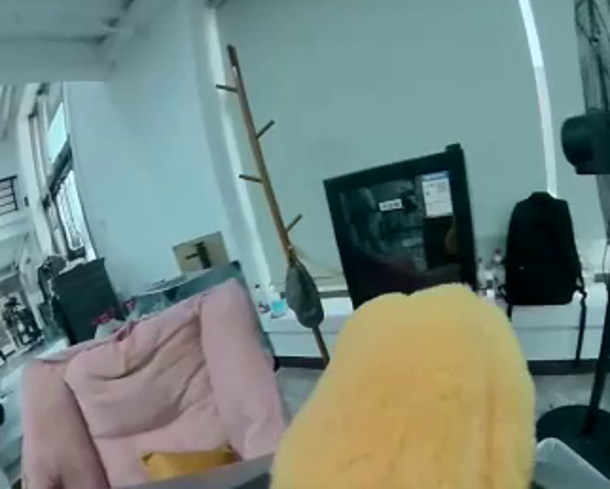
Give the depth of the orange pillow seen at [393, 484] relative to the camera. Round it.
5 centimetres
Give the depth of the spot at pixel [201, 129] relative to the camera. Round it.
182 centimetres
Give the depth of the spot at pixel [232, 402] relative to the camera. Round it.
54 centimetres
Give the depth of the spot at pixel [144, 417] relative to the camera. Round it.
58 centimetres
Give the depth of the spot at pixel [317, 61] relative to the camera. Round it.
150 centimetres
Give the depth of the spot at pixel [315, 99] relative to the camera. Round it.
155 centimetres
